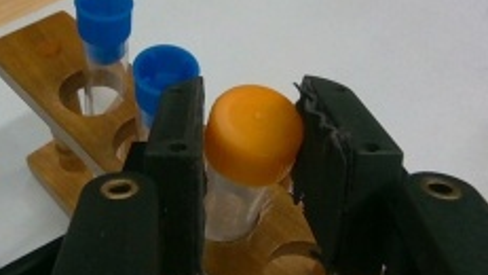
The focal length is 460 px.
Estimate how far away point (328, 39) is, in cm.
31.9
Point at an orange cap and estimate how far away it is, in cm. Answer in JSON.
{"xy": [254, 127], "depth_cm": 8.9}
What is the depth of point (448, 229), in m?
0.061
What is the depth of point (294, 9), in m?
0.339
